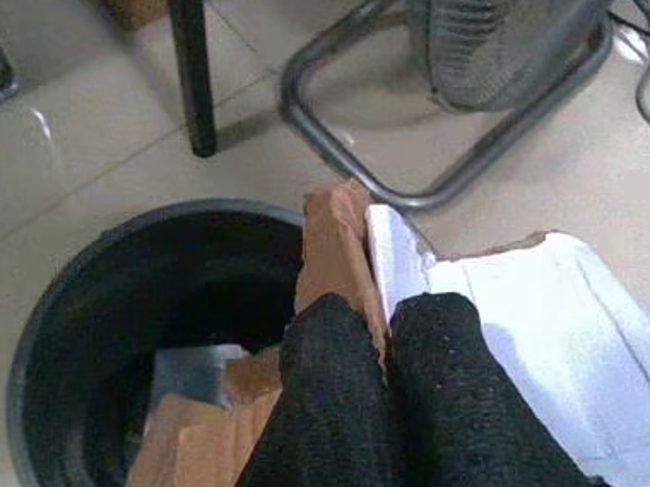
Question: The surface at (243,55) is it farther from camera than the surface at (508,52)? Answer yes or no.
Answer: Yes.

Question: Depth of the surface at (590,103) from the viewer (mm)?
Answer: 878 mm.

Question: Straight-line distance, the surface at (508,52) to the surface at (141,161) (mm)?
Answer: 408 mm.

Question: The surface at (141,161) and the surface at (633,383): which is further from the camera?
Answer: The surface at (141,161).

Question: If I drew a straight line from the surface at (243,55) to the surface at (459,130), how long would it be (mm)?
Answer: 273 mm.

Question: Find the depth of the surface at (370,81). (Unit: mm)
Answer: 844 mm.

